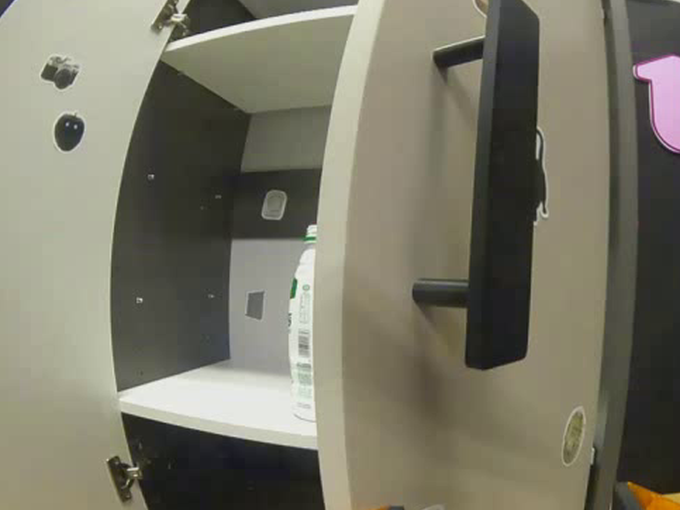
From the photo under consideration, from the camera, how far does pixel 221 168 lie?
0.71 m

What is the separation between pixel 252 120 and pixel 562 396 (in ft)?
2.35

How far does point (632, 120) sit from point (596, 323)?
216mm

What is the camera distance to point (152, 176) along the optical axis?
0.54m

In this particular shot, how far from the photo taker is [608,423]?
291mm

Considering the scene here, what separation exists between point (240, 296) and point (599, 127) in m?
0.59

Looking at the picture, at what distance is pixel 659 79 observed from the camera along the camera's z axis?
0.77 metres

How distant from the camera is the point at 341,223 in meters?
0.16

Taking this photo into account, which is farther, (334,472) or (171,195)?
(171,195)

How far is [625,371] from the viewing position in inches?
11.59

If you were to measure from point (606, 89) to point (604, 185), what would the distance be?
0.370 ft

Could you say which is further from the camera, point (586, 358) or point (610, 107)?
point (610, 107)

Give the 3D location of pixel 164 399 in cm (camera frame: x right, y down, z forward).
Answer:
(-20.6, 16.4, 44.8)

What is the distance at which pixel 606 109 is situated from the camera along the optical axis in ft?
1.09

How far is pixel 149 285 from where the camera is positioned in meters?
0.54

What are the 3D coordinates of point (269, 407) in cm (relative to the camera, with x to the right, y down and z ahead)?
(-8.3, 17.5, 44.8)

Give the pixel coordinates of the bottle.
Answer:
(304, 320)

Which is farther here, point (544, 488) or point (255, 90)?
point (255, 90)
